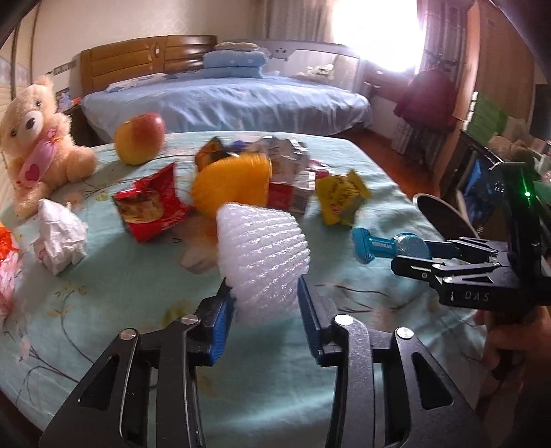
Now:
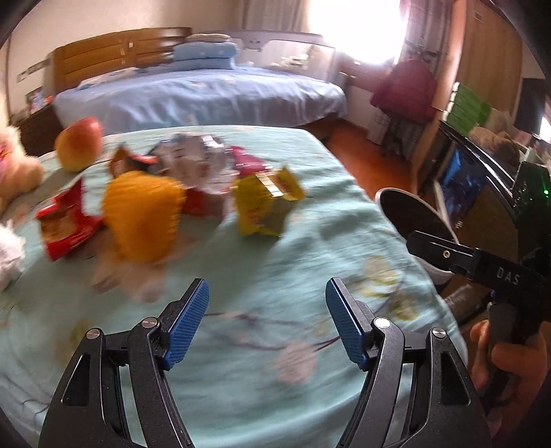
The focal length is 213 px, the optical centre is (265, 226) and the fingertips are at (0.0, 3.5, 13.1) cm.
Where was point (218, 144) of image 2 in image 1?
[302, 148]
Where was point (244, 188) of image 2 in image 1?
[327, 185]
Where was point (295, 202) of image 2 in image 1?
[364, 200]
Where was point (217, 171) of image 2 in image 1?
[300, 170]
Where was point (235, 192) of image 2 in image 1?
[320, 189]
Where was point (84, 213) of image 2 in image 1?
[178, 198]
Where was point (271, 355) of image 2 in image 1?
[363, 316]
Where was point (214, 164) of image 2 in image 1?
[302, 164]
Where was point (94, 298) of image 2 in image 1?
[192, 277]
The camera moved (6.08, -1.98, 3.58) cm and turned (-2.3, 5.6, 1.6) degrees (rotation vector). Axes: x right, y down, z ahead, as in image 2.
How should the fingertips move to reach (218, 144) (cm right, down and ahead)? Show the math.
Match in image 1: (302, 148)
Lens distortion: too large to triangulate
Depth by eye ≈ 18.4 cm
Right of the camera ≈ -4.3 cm
Down from the camera ≈ -7.6 cm
From the fingertips = (right, down, depth) - fingertips = (-4.3, -7.6, 18.4) - (0.0, 3.5, 13.1) = (-4.3, -11.1, 5.3) cm
If I closed now, would that point be between the fingertips? no
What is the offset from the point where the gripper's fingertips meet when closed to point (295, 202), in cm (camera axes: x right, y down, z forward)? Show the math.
Match in image 1: (364, 200)
Lens distortion: too large to triangulate
Depth by eye ≈ 18.9 cm
Right of the camera ≈ 2.8 cm
Down from the camera ≈ -2.2 cm
From the fingertips = (right, down, depth) - fingertips = (2.8, -2.2, 18.9) - (0.0, 3.5, 13.1) = (2.8, -5.7, 5.8) cm
If I closed now, would that point be between the fingertips? no
